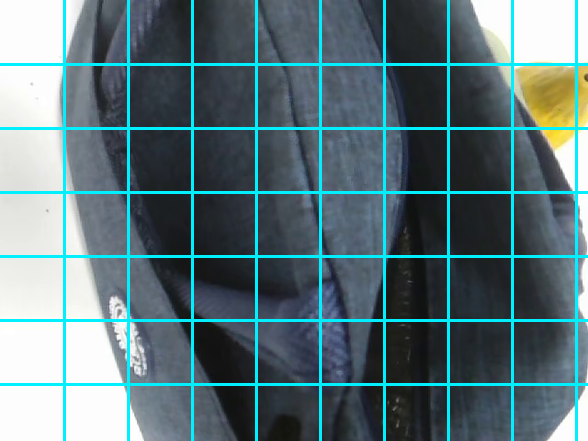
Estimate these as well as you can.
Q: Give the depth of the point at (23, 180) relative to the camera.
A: About 26.6 cm.
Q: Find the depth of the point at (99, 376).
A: Roughly 26.0 cm from the viewpoint.
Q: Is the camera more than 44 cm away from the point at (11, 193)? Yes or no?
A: no
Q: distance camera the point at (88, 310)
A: It's 26.5 cm away.
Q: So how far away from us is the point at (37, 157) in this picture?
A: That's 27.1 cm.
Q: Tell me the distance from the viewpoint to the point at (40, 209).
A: That's 26.6 cm.
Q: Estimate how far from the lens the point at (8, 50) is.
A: Somewhere near 27.7 cm.
